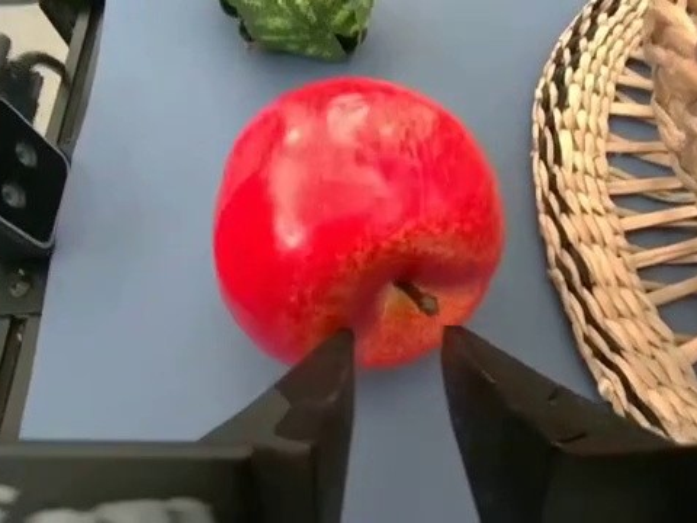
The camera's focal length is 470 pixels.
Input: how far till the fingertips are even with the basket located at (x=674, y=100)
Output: 41 millimetres.
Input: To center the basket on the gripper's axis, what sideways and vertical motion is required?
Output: Right: 79 millimetres and up: 53 millimetres.
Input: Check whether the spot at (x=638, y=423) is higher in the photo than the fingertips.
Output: No.
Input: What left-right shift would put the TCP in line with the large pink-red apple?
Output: Left: 9 millimetres.
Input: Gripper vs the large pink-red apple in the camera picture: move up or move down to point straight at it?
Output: Up.
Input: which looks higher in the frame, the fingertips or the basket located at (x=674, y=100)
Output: The basket located at (x=674, y=100).
